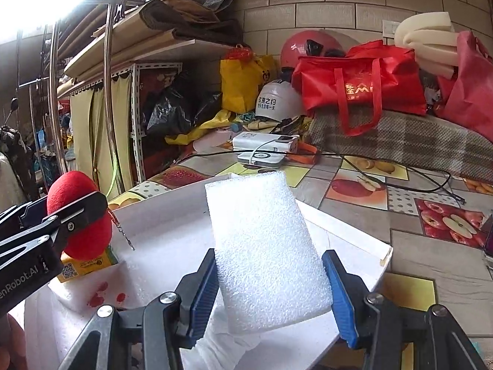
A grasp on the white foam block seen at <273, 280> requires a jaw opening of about 47 millimetres.
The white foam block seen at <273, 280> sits 96 millimetres from the camera.
